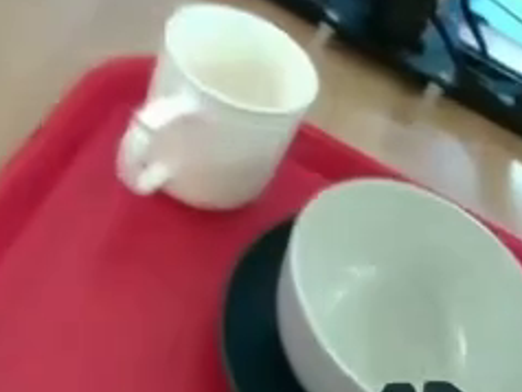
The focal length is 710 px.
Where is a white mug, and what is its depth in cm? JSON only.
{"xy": [213, 125], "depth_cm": 37.4}
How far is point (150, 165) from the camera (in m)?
0.392
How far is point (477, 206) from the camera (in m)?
0.570
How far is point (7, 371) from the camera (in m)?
0.331
